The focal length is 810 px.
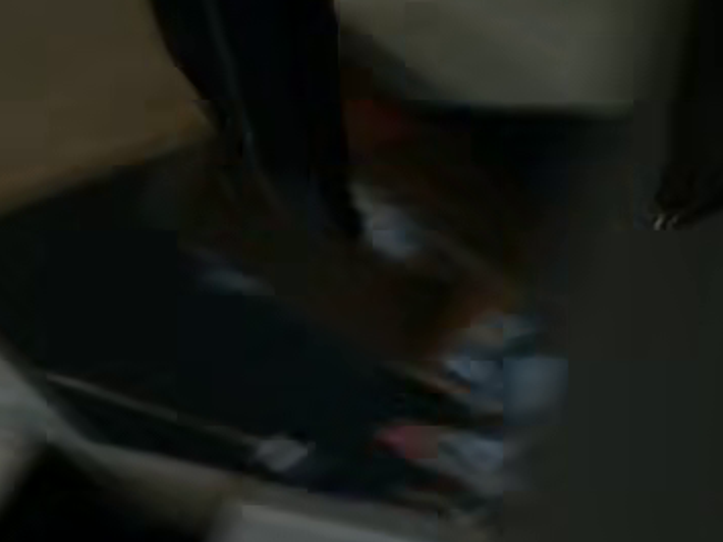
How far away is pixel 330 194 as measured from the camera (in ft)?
0.315

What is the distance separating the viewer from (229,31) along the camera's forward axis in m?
0.071

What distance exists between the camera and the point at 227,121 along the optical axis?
0.275ft

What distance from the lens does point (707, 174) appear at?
0.302 ft

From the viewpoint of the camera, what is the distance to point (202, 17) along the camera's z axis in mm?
73
